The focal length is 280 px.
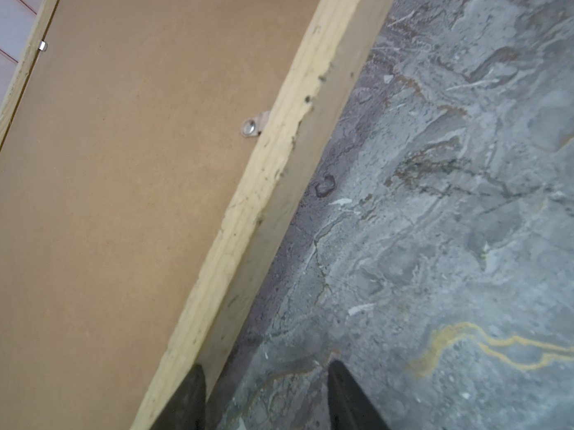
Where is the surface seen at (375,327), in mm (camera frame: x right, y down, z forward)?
(41, 50, 132)

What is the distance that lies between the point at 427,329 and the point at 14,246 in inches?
12.33

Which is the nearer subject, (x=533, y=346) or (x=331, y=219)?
(x=533, y=346)

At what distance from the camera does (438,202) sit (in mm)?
142

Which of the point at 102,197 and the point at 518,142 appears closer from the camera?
the point at 518,142

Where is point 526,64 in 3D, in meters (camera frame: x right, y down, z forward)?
(0.120, -0.071, 0.151)

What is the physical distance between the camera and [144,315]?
0.429ft

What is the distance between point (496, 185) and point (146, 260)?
0.172 m

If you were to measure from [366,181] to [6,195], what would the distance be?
34.5cm

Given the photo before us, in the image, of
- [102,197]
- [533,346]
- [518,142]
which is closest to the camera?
[533,346]

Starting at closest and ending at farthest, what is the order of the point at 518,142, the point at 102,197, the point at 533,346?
the point at 533,346 → the point at 518,142 → the point at 102,197

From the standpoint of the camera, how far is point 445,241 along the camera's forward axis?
13.5cm

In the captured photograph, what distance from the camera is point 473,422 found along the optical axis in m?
0.109

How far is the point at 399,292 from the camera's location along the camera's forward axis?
0.134m

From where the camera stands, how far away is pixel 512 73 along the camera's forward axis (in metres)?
0.152

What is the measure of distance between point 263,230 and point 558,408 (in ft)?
0.391

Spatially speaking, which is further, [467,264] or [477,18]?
[477,18]

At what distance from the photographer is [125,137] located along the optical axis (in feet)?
0.549

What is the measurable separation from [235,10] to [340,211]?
4.37 inches

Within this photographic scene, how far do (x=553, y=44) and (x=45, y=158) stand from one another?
1.163 feet

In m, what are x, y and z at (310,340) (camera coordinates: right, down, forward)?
(0.011, 0.059, 0.140)

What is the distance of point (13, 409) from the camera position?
0.549 feet

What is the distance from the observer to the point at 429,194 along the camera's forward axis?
14.5 cm
